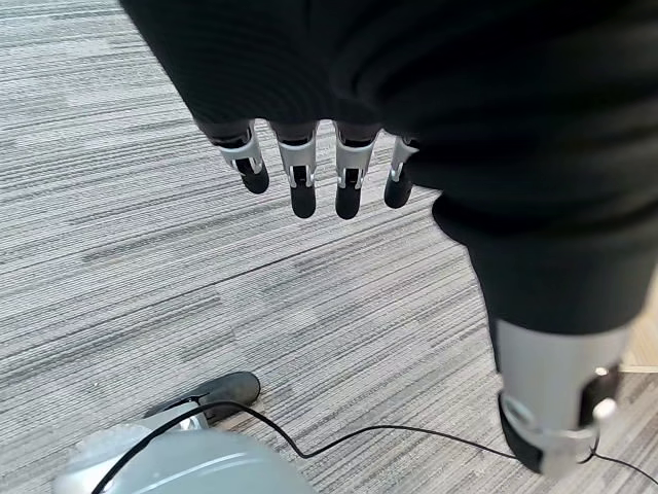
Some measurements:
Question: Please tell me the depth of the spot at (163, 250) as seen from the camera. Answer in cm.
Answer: 53.5 centimeters.

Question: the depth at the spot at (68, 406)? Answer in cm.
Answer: 45.8 centimeters.

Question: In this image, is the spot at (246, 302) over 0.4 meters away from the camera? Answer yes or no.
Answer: Yes.

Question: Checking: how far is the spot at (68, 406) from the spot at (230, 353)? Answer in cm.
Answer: 22.9 centimeters.

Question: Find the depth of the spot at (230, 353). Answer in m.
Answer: 0.533 meters.

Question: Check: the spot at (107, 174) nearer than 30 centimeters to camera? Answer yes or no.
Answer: No.

